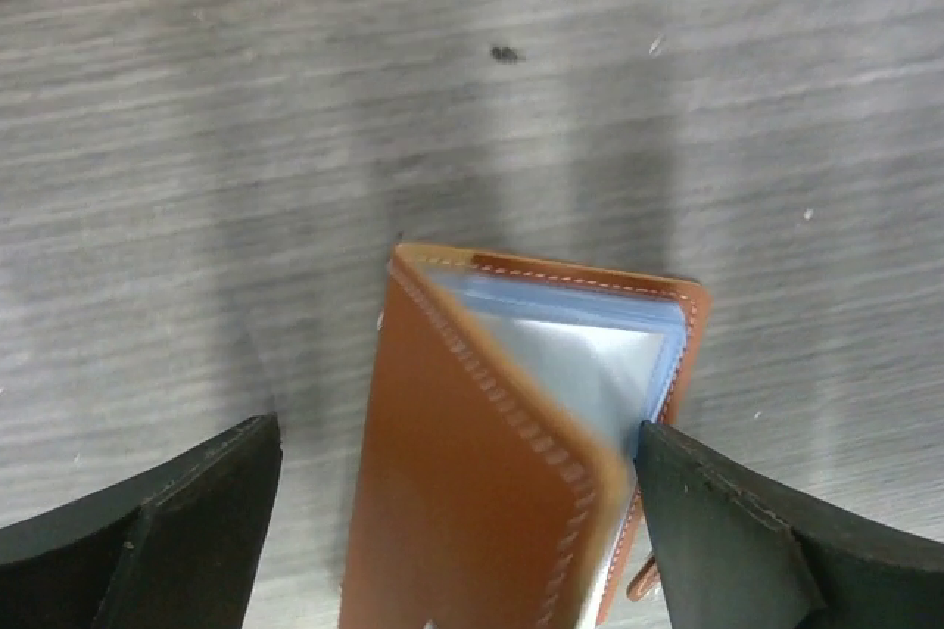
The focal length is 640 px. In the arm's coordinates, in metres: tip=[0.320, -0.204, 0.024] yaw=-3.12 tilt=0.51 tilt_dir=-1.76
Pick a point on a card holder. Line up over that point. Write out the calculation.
Card holder: at (538, 349)
Where the gripper would land: (453, 433)
Offset right in the picture ≈ 0.017 m
Offset up in the picture ≈ 0.024 m
Picture right, in the arm's axes = (cos(yaw), sin(yaw)) = (cos(-3.12), sin(-3.12)) = (-1.000, -0.022)
Picture up, in the arm's axes = (-sin(yaw), cos(yaw)) = (0.022, -1.000)
Move = offset right × picture right + offset up × picture up = 0.017 × (-1.000, -0.022) + 0.024 × (0.022, -1.000) = (-0.016, -0.024) m
New position = tip + move = (0.320, -0.204) + (-0.016, -0.024) = (0.304, -0.228) m
Length of the move = √((-0.016)² + (-0.024)²) = 0.029 m
Already lined up (within 0.02 m)? 0.029 ≥ 0.02, so no
